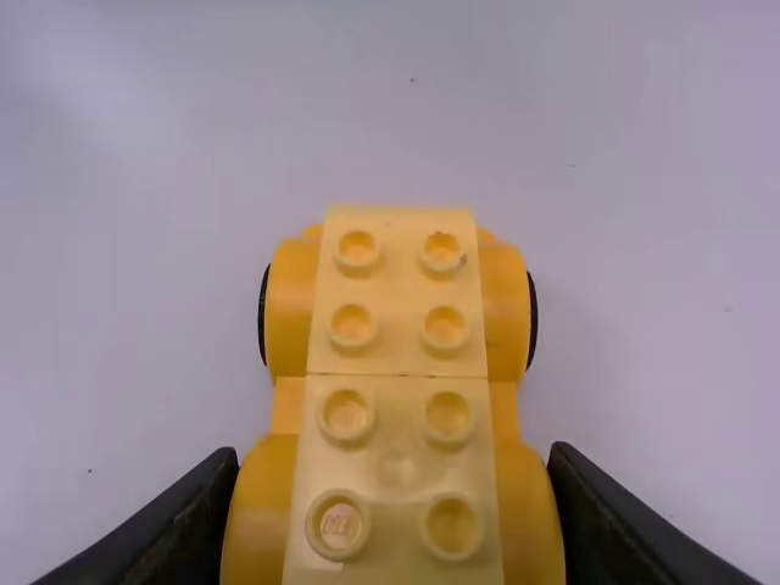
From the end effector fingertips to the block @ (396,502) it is 0.020 m.
